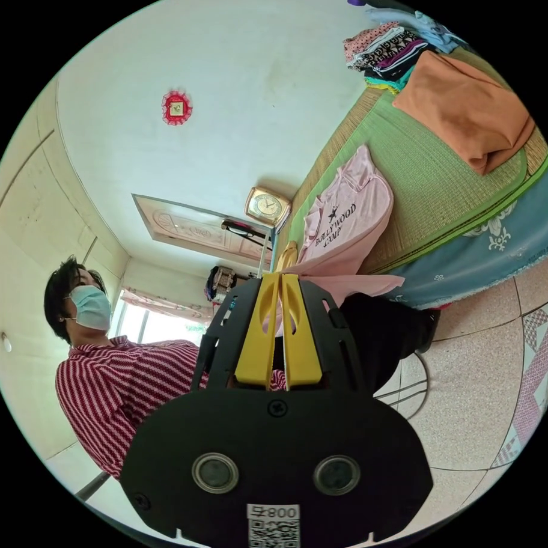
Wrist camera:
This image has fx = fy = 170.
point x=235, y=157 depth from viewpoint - 1.3 m
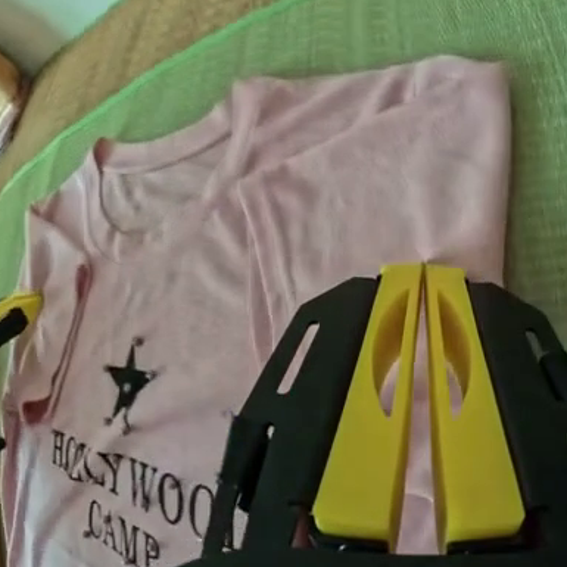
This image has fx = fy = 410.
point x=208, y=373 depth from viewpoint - 0.3 m
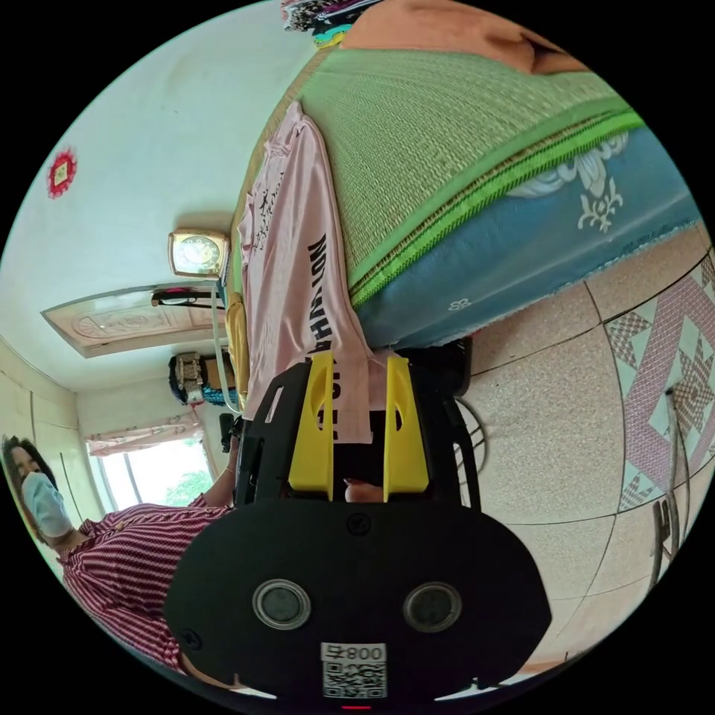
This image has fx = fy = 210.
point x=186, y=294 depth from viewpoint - 1.4 m
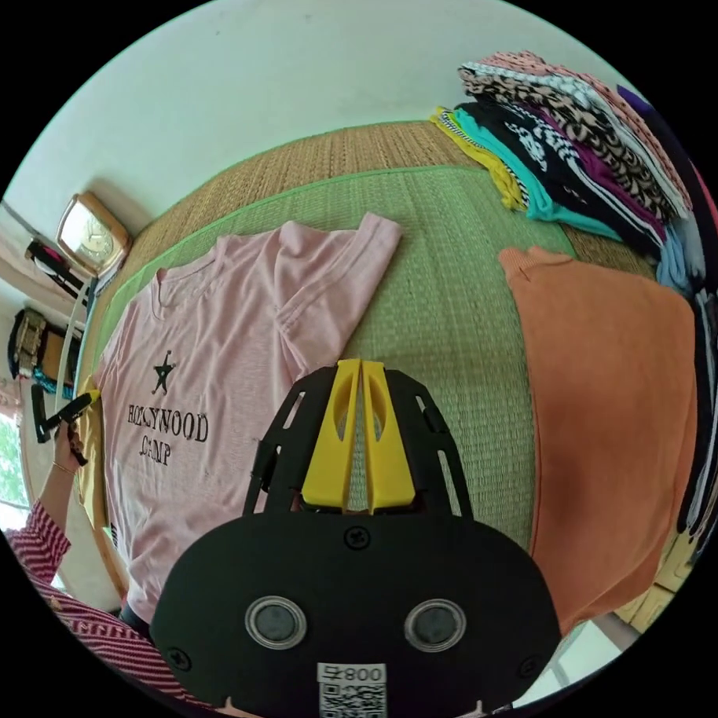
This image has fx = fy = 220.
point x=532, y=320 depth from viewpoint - 0.2 m
